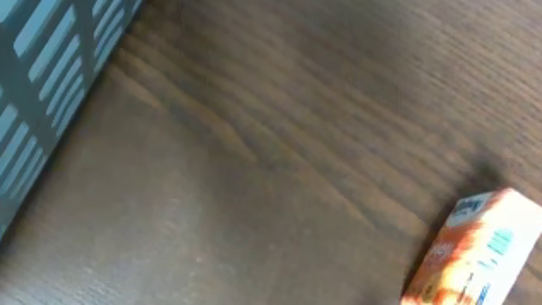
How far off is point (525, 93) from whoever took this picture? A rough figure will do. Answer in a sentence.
The camera sees point (525, 93) at a depth of 37 centimetres.
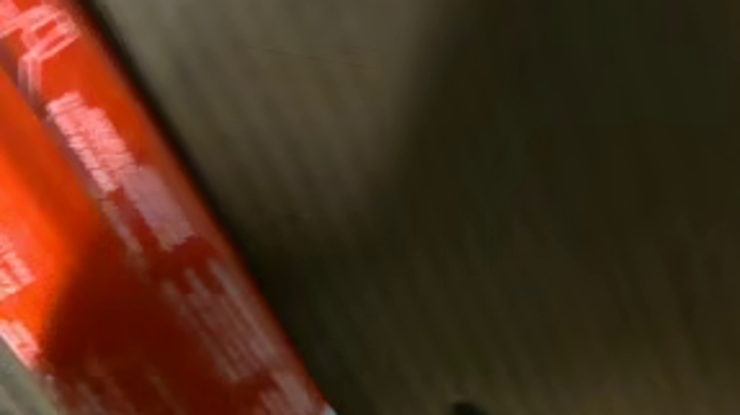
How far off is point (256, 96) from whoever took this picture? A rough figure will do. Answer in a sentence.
The camera sees point (256, 96) at a depth of 10 centimetres.
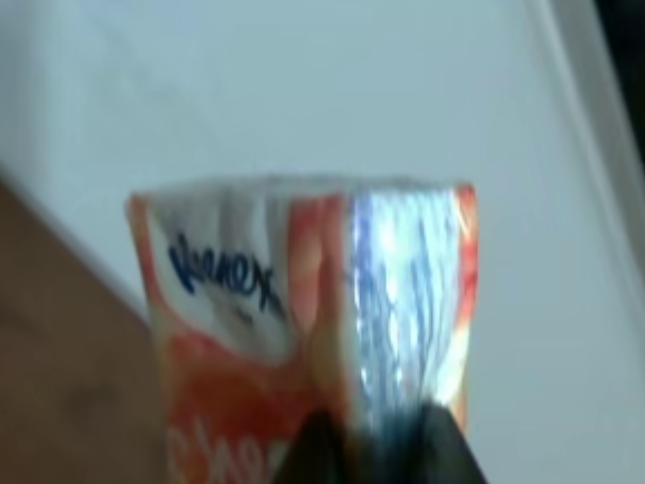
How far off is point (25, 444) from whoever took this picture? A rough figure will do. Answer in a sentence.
The camera sees point (25, 444) at a depth of 47 centimetres.
